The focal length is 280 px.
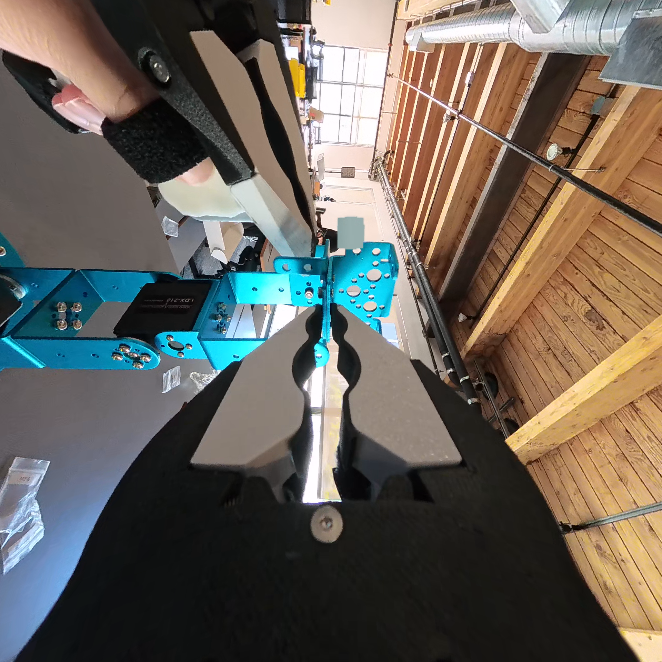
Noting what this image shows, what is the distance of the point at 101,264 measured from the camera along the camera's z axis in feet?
1.20

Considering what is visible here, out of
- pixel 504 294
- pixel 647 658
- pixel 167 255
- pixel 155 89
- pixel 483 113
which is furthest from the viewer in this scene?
pixel 483 113

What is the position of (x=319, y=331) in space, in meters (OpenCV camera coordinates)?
(-0.005, 0.000, 0.127)

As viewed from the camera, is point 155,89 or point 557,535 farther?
point 155,89

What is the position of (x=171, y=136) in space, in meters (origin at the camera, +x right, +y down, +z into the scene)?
(-0.057, -0.069, 0.099)

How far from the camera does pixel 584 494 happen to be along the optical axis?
7.093 feet

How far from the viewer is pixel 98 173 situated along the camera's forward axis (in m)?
0.35

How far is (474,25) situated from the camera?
301.5 centimetres

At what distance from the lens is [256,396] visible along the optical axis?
8.2cm

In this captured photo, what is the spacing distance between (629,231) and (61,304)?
2935 mm

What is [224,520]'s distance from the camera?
5.1 centimetres

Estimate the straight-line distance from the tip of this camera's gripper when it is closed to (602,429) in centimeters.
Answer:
287.0

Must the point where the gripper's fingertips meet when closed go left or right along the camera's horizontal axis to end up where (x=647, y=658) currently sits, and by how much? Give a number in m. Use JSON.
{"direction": "right", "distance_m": 1.655}

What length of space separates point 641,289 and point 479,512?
2.73 m

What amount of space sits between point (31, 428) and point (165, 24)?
0.39 meters

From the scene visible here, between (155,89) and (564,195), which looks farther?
(564,195)

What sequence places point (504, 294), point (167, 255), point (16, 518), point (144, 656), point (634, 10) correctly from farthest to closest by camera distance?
point (504, 294) → point (634, 10) → point (167, 255) → point (16, 518) → point (144, 656)

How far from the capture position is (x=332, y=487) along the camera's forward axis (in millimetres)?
3348

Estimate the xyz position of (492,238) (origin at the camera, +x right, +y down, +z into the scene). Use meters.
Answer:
(2.005, -1.149, 3.448)

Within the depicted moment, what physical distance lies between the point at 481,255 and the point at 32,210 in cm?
413.7

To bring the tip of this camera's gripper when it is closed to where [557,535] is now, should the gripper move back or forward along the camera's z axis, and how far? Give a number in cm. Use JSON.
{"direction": "back", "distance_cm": 10.1}

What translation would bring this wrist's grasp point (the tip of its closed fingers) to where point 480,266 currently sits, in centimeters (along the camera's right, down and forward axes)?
(201.3, -86.3, 359.3)

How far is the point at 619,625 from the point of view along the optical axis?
6.129 feet

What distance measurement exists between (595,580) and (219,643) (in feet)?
10.86

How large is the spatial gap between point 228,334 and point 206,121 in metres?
2.07

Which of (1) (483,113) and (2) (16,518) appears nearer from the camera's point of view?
(2) (16,518)

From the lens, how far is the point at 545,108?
8.332ft
